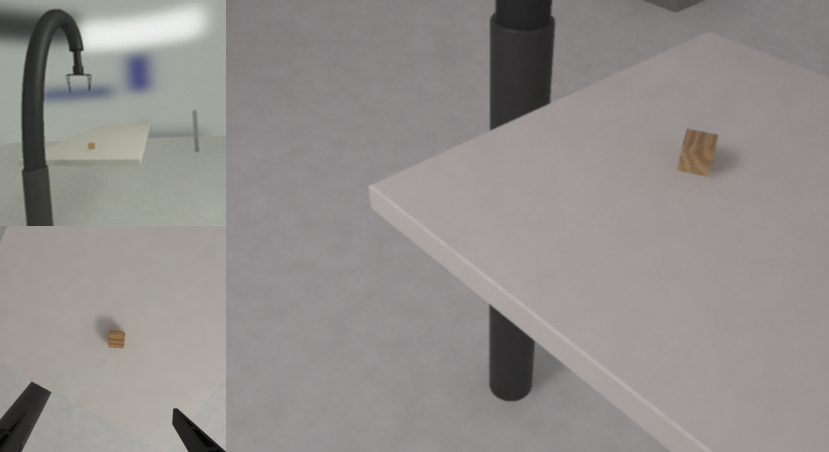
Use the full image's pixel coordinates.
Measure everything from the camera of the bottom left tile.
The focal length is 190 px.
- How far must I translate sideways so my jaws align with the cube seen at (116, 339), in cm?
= 3.6 to the right
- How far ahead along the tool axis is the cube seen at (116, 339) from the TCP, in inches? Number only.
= 10.7
